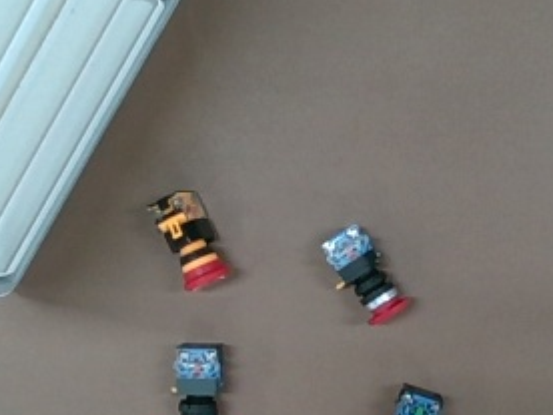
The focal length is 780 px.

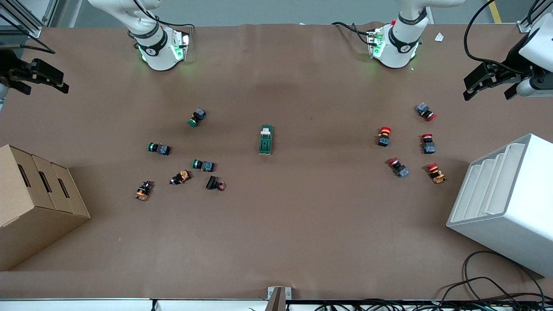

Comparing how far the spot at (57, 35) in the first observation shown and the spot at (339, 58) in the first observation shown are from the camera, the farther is the spot at (339, 58) in the first observation shown.
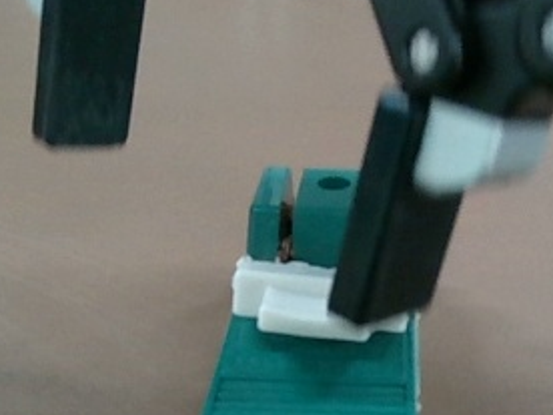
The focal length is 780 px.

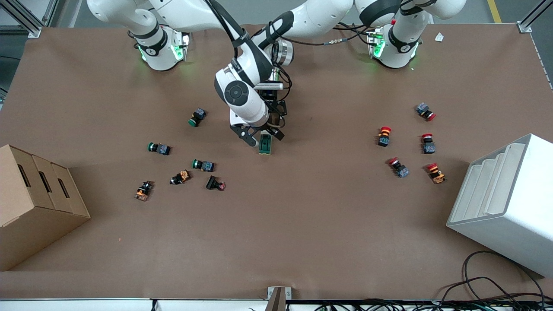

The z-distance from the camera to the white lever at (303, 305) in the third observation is 0.16 m.
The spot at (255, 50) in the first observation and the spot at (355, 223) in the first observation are 0.16 m apart.
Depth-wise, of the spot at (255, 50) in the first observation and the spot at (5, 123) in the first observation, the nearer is the spot at (5, 123) in the first observation.
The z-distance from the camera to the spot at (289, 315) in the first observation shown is 0.63 m.
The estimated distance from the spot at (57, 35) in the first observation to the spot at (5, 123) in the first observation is 0.06 m.
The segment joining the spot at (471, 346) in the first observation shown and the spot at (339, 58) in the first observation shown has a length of 0.25 m.
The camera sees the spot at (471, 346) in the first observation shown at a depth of 0.62 m.
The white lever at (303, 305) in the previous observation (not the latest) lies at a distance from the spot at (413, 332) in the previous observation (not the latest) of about 0.03 m.
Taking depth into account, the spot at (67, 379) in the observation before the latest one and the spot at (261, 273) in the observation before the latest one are 0.08 m apart.
